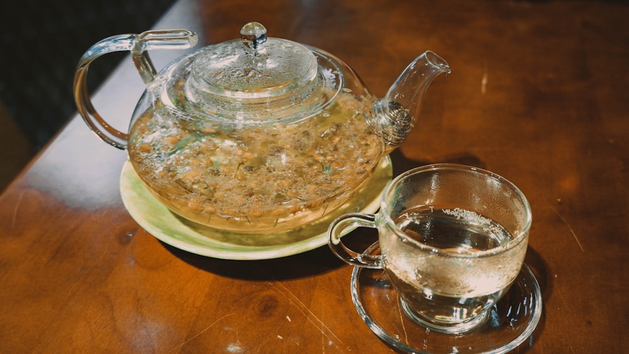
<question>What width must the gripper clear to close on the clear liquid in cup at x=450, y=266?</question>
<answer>6.6 cm.</answer>
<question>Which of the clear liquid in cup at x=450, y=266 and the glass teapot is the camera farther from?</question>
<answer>The glass teapot.</answer>
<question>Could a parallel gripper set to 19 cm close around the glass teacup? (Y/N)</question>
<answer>Y.</answer>
